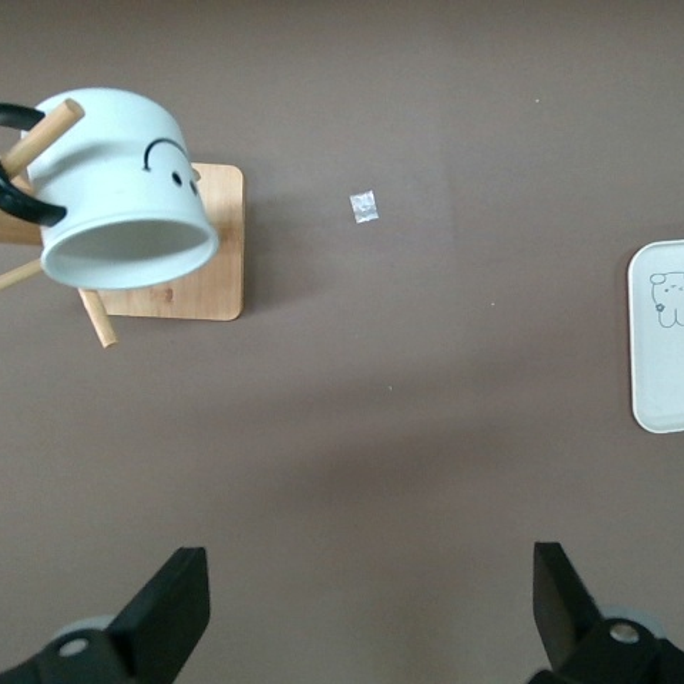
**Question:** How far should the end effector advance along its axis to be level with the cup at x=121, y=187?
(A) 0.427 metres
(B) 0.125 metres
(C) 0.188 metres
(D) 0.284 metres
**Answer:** (B) 0.125 metres

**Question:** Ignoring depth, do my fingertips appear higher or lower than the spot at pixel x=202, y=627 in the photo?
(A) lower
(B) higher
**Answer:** (B) higher

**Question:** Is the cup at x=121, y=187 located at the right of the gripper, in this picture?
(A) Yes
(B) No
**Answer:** (B) No

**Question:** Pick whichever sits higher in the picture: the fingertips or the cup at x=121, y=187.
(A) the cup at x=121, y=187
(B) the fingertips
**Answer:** (A) the cup at x=121, y=187

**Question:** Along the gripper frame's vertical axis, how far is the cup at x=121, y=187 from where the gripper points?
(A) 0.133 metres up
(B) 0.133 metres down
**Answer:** (A) 0.133 metres up

